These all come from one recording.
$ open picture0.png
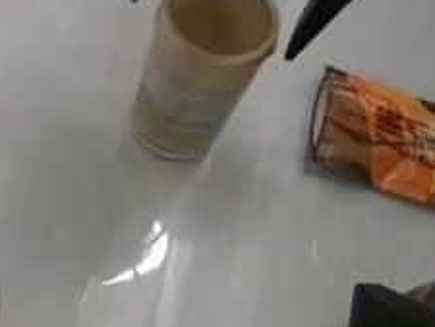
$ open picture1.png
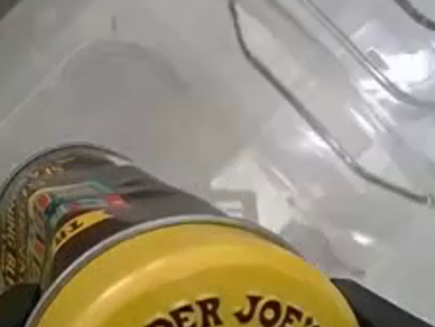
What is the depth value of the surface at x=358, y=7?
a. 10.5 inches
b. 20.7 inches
a.
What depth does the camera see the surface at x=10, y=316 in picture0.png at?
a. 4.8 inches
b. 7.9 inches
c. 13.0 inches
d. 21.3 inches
c.
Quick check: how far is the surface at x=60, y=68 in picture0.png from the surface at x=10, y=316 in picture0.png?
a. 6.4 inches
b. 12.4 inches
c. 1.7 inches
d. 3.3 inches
a.
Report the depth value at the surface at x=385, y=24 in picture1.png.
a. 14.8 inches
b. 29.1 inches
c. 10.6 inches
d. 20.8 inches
c.
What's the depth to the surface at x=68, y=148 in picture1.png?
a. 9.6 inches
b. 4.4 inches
a.
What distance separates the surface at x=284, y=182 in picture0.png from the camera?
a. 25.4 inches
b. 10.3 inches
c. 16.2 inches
c.
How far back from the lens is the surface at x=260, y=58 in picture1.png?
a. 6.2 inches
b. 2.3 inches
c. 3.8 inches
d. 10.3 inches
d.
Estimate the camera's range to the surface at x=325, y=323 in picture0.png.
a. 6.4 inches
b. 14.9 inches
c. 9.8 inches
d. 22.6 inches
b.
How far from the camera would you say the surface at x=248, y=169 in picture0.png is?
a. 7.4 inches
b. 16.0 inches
b.
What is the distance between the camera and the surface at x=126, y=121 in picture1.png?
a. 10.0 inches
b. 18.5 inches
a.
